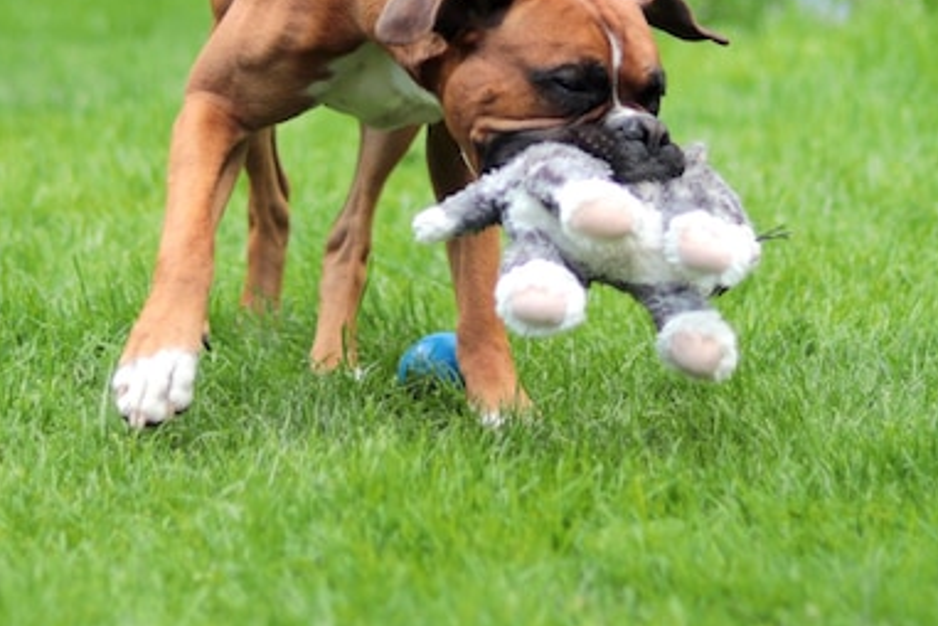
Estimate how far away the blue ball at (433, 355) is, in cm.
378.5
